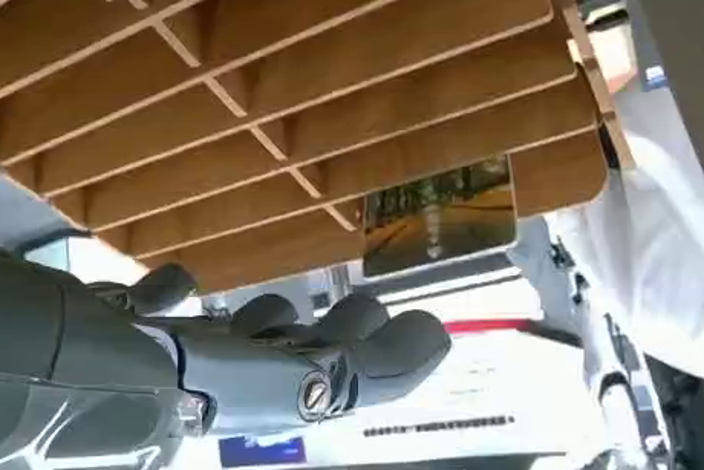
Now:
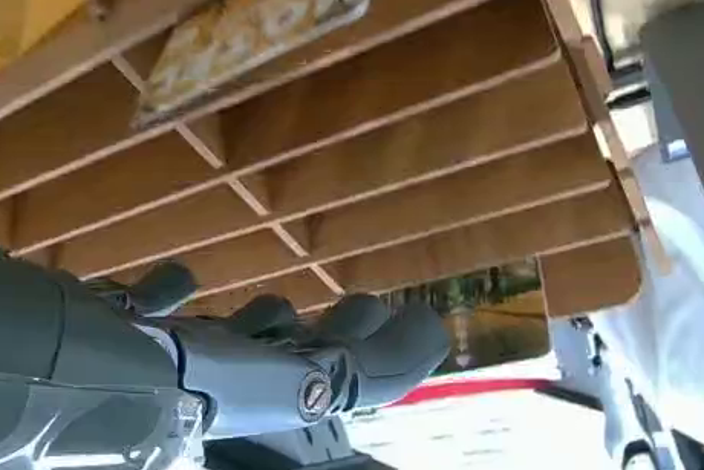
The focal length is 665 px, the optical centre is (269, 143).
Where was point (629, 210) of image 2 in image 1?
[595, 104]
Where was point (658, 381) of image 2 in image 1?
[632, 307]
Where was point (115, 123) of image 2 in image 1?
[90, 21]
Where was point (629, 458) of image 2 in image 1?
[606, 389]
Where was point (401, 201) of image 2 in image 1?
[376, 101]
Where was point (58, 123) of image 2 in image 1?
[37, 27]
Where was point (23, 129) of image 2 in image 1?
[2, 35]
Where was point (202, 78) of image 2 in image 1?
out of view
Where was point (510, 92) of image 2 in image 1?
out of view
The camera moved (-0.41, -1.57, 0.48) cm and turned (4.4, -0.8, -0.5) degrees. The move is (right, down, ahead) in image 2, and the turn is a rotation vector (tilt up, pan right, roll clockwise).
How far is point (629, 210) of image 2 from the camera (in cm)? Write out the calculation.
In image 1: (595, 104)
Lens distortion: small
With the camera's turn undone = (595, 104) rotated by (-4.4, 0.8, 0.5) degrees = (606, 158)
Parallax in y = 158 − 210 = -52 px
Pixels from centre = 158 − 143 = 15 px
Depth = (focal length × move down − pixels from centre × move ahead) ÷ parallax = (665 × (-1.57) − 15 × 0.48) ÷ (-52) = (-1044.05 − 7.2) ÷ (-52) = -1051.25 ÷ (-52) = 20.2 cm
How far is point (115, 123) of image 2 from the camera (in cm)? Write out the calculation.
In image 1: (90, 21)
Lens distortion: small
With the camera's turn undone = (90, 21) rotated by (-4.4, 0.8, 0.5) degrees = (103, 72)
Parallax in y = 72 − 123 = -51 px
Pixels from centre = 72 − 143 = -71 px
Depth = (focal length × move down − pixels from centre × move ahead) ÷ parallax = (665 × (-1.57) − (-71) × 0.48) ÷ (-51) = (-1044.05 − (-34.08)) ÷ (-51) = -1009.97 ÷ (-51) = 19.8 cm
